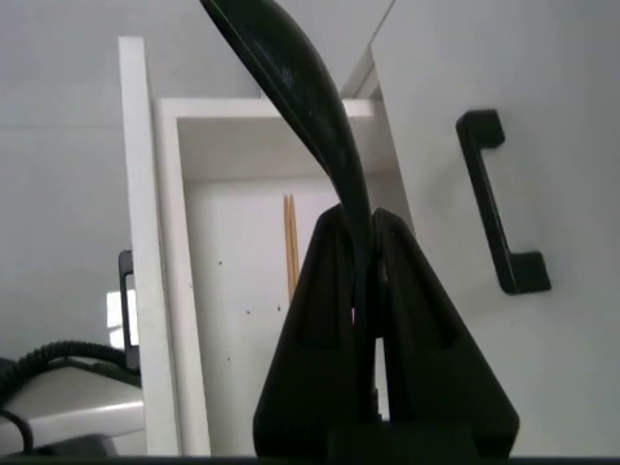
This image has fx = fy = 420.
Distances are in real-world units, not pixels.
Prompt: Quick check: how far is the spot at 526,310 from the spot at 72,160? Reply in plain English.
Response: The distance is about 82.9 centimetres.

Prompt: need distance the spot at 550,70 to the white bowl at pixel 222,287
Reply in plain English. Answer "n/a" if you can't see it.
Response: n/a

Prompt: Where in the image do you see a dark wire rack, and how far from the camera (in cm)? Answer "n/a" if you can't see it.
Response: n/a

Prompt: Is a spoon in the frame?
Response: Yes

